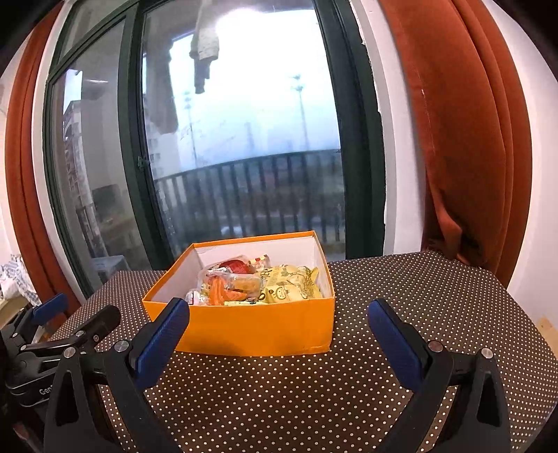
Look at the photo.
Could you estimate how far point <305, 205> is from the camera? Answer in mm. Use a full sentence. Seen from the camera, point <305, 205> lies at a depth of 731 millimetres.
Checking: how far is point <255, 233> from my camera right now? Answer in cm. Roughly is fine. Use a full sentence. Point <255, 233> lies at roughly 79 centimetres from the camera.
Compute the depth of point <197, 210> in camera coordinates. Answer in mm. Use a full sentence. The camera sees point <197, 210> at a depth of 772 millimetres.
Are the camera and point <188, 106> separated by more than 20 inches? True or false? True
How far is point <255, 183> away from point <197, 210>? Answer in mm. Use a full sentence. The distance of point <255, 183> from point <197, 210> is about 250 millimetres.
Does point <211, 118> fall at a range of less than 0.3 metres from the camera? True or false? False
